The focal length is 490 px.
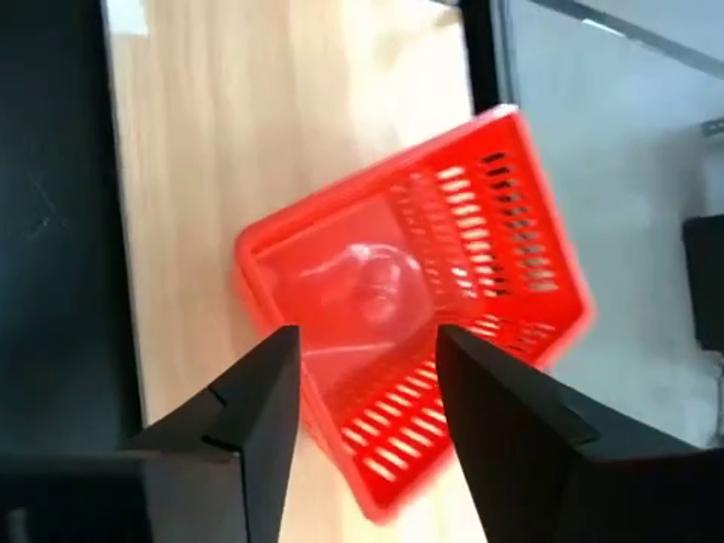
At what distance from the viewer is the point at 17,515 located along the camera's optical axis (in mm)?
34

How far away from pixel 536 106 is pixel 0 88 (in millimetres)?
1610

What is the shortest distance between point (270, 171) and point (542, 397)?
0.18 meters

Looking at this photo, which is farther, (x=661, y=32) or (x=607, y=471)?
(x=661, y=32)

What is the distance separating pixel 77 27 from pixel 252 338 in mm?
162

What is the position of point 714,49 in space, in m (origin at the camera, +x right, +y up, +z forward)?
(1.623, 1.027, 2.341)

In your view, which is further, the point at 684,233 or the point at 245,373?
the point at 684,233

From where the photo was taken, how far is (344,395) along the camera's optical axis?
0.24m

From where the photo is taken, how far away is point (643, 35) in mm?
2023

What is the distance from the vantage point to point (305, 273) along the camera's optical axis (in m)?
0.24

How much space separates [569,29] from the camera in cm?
170.4

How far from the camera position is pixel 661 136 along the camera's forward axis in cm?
198.3

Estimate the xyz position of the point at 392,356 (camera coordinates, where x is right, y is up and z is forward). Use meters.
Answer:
(0.016, -0.044, 0.259)

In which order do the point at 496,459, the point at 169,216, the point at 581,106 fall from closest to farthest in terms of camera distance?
the point at 496,459, the point at 169,216, the point at 581,106

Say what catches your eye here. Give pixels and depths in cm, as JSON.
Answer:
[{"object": "shelf", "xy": [246, 122], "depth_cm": 21.7}, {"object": "red basket", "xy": [421, 287], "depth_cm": 27.3}]

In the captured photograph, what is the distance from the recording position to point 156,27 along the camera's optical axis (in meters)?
0.20

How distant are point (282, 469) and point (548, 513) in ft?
0.14

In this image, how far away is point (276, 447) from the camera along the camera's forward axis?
78 mm
